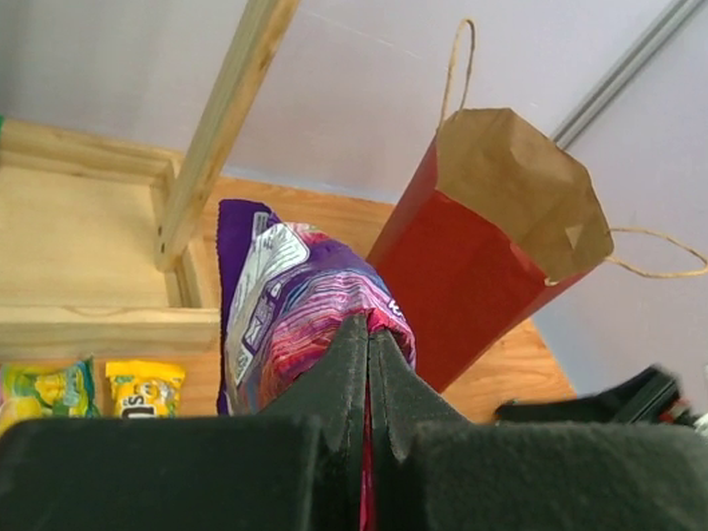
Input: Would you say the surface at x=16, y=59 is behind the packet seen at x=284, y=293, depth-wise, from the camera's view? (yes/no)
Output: Yes
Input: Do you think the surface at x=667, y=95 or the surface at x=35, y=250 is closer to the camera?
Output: The surface at x=35, y=250
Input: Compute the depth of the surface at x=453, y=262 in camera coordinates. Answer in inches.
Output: 15.8 in
